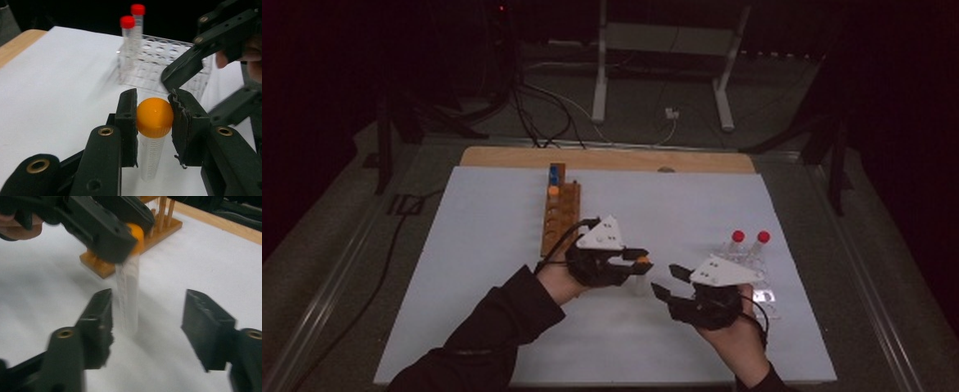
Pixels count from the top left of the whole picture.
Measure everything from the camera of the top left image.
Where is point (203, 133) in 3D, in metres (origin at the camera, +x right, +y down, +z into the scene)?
(0.030, 0.015, 0.071)

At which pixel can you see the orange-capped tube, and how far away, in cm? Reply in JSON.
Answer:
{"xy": [152, 130], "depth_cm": 8.2}

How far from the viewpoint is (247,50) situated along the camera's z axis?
0.166m

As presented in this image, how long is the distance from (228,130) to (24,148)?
0.278 m

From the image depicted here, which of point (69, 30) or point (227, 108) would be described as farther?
point (69, 30)

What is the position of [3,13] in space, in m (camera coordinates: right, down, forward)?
(-1.434, -0.957, 2.048)

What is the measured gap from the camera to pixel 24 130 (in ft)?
0.918

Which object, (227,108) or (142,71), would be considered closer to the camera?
(227,108)

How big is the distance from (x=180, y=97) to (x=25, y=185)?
6.9 centimetres

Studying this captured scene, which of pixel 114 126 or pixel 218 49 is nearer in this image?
pixel 114 126

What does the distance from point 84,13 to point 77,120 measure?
1046mm

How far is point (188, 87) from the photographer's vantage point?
0.300 m

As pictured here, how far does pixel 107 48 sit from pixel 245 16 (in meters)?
0.340

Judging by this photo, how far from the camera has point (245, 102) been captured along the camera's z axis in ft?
0.361

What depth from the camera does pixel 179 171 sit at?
23.3 centimetres

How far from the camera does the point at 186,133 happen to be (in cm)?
7.3

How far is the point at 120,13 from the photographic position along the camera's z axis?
1.007 m

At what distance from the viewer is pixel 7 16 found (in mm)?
1993
